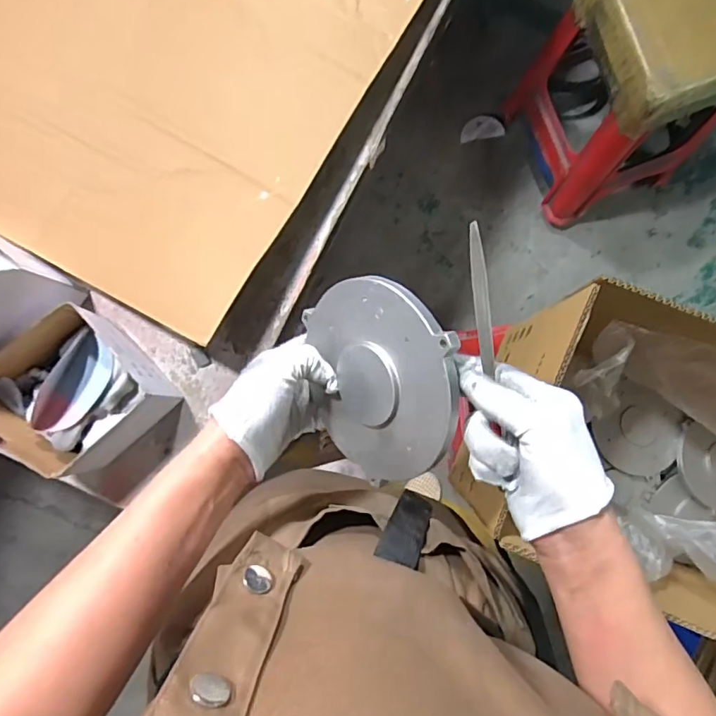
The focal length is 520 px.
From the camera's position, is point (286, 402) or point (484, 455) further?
point (286, 402)

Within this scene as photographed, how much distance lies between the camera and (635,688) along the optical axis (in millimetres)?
267

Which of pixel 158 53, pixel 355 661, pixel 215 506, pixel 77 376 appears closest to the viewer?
pixel 355 661

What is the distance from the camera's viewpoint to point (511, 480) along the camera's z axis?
1.026ft

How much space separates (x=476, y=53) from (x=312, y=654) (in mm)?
1612

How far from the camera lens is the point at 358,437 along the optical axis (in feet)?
1.27

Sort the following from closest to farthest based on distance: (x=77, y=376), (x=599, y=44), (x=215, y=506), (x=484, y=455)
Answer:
1. (x=484, y=455)
2. (x=215, y=506)
3. (x=77, y=376)
4. (x=599, y=44)

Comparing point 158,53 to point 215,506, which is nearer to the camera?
point 215,506

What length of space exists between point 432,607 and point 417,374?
0.476 feet

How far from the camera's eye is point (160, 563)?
0.34m

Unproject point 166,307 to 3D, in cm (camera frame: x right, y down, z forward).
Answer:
(-22.0, -5.7, 65.2)

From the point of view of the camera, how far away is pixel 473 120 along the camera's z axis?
153.3 cm

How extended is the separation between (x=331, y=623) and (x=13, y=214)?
65.2 cm

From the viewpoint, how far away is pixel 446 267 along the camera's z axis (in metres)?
1.41

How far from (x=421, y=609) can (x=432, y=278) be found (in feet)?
3.98

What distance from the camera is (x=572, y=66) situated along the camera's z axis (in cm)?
141.4

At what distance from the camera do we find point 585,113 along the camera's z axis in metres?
1.51

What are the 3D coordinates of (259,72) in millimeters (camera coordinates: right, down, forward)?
(-112, -339, 673)

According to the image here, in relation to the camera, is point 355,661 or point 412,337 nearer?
point 355,661

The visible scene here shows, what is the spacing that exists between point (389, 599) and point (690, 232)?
1.72 m

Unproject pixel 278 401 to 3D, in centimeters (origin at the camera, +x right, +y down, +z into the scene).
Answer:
(-5.1, 3.1, 36.0)

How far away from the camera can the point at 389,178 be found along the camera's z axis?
4.780ft

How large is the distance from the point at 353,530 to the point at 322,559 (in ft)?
0.39
